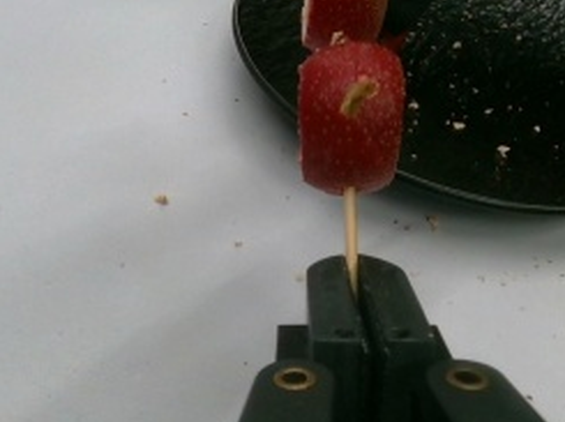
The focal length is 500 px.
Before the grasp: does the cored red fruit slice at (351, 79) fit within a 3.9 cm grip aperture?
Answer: yes
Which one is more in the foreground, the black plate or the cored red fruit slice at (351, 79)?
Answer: The cored red fruit slice, by the look of it.
